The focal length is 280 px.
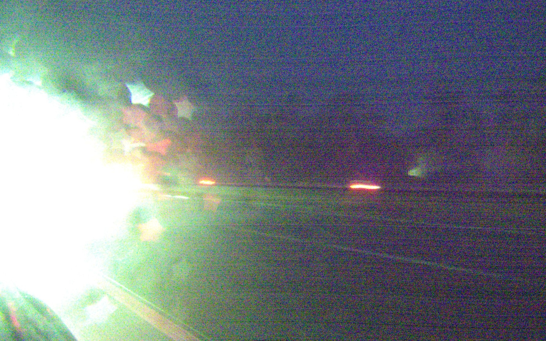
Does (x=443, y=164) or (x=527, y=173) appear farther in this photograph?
(x=443, y=164)

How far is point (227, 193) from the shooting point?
15236 millimetres

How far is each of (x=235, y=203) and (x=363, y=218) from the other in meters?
6.81

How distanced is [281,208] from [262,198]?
1.53m

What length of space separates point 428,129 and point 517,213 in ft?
136

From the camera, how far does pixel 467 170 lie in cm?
3639

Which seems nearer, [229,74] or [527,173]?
[229,74]

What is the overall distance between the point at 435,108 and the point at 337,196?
143 feet

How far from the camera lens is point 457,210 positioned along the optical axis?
330 inches

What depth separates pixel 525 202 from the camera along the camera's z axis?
743 cm

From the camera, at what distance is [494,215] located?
7783 millimetres

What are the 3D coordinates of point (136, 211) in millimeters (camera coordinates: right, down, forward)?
(-5447, 1692, 11648)

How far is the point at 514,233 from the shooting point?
6.77 metres

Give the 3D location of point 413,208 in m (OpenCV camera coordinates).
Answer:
(4.68, 1.22, 9.15)

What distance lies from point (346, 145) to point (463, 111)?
18.6 meters

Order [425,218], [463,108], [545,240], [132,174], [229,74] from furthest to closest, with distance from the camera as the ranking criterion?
[132,174] > [463,108] > [425,218] > [545,240] > [229,74]

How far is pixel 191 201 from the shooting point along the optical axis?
16.0m

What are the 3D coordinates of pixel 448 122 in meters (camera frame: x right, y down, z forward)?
(28.59, -7.28, 45.08)

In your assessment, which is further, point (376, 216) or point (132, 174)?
point (132, 174)

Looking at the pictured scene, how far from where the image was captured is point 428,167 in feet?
140

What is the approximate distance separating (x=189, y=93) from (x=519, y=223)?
9.16 meters

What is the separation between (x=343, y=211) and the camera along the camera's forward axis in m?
10.4

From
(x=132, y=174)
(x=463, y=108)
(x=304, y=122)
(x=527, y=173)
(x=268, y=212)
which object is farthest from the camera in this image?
(x=304, y=122)
